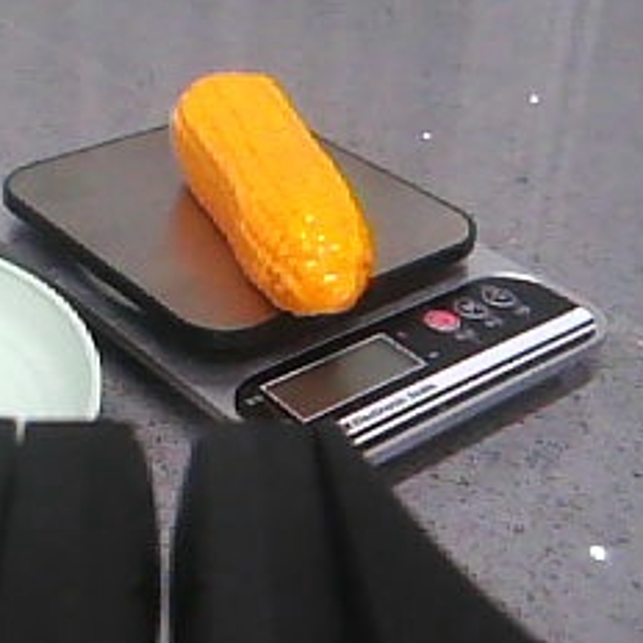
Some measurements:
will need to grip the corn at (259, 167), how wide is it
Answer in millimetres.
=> Close to 44 mm.
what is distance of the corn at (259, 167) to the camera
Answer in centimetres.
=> It's roughly 46.0 cm from the lens.
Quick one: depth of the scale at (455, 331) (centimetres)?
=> 45.8 cm or so.
